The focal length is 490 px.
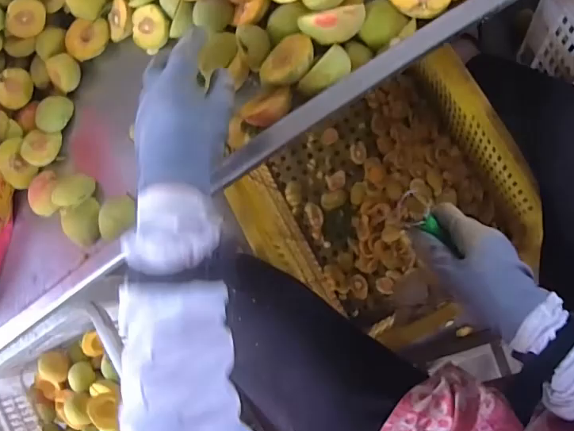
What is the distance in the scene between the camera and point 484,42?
2.678 ft

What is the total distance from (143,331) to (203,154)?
135mm

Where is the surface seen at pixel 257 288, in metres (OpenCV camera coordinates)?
(-0.032, 0.079, 0.524)

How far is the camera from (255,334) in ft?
1.636

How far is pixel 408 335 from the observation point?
60.2 cm

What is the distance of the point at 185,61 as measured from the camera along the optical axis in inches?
15.18

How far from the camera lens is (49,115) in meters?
0.546

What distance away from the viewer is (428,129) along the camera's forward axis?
0.819 metres

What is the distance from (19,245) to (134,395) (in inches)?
14.81

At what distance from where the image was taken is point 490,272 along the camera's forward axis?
388 mm

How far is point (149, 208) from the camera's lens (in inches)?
13.46

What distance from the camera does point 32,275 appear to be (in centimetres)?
57.4

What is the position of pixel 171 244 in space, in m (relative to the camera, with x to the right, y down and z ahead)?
(-0.078, 0.020, 0.324)

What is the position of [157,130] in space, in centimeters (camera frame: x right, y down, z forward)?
(-10.1, -6.5, 36.7)
